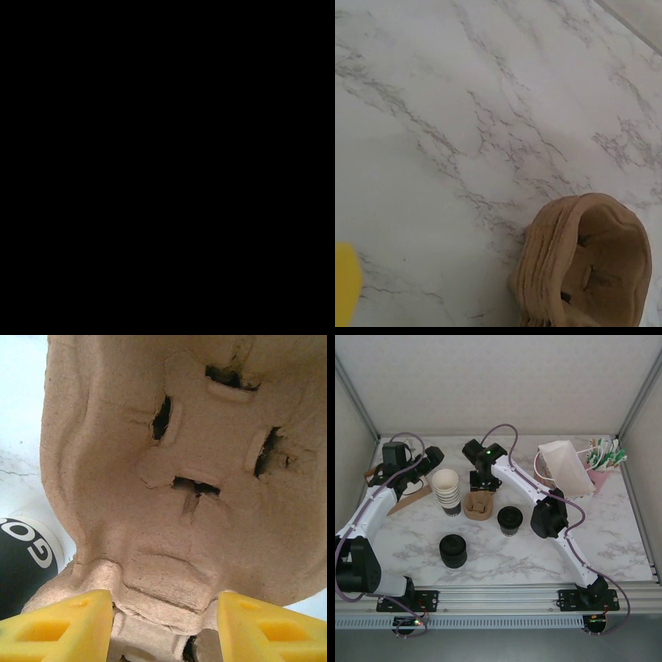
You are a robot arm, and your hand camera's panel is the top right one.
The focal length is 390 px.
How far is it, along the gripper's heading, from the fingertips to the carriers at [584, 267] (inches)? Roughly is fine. 7 in.
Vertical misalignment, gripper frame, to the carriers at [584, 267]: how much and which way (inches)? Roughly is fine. 7 in down.
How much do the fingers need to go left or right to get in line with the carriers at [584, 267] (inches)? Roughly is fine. 1 in to the right.
